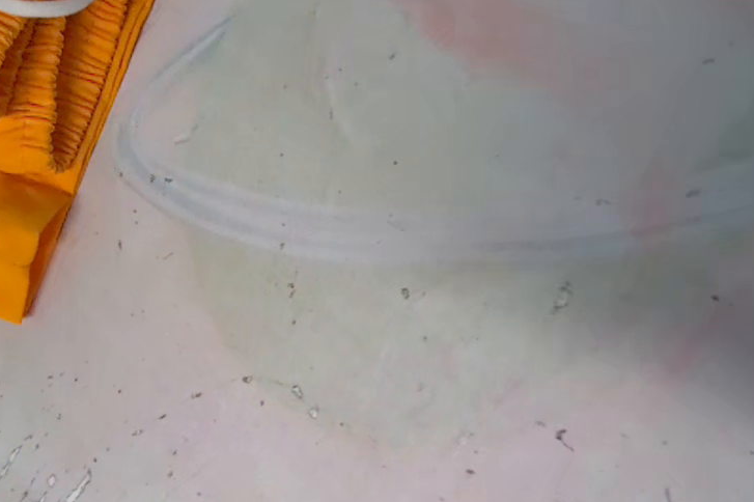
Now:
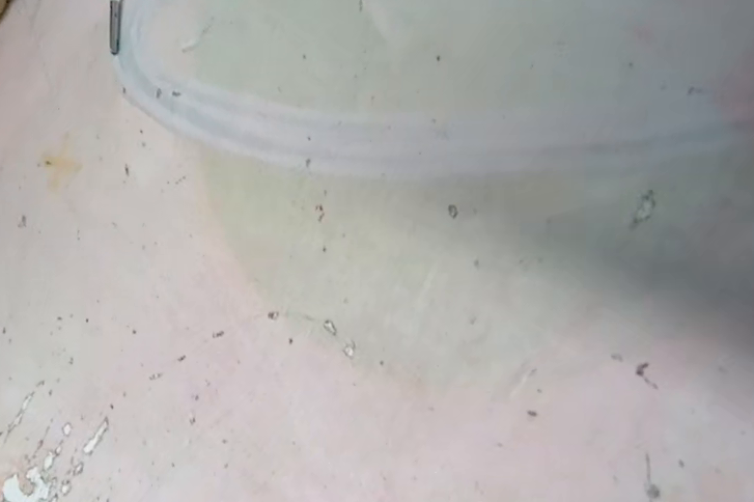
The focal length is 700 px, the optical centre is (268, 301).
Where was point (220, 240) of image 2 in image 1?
[202, 310]
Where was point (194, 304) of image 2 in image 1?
[176, 367]
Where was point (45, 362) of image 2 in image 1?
[34, 417]
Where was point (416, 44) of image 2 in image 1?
[377, 149]
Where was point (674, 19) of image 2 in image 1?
[586, 142]
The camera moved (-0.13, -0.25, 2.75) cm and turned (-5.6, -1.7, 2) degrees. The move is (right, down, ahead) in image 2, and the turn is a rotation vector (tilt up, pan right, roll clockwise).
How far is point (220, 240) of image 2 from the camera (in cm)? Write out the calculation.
Match in image 1: (202, 310)
Lens distortion: small
With the camera's turn undone = (202, 310) rotated by (5.6, 1.7, -2) degrees = (222, 243)
Parallax in y = 243 - 240 = 3 px, too small to triangulate
Estimated depth ~ 24.2 cm
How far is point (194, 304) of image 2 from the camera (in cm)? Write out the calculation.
Match in image 1: (176, 367)
Lens distortion: small
With the camera's turn undone = (176, 367) rotated by (5.6, 1.7, -2) degrees = (199, 301)
Parallax in x = 199 - 194 = 5 px, too small to triangulate
Estimated depth ~ 24.5 cm
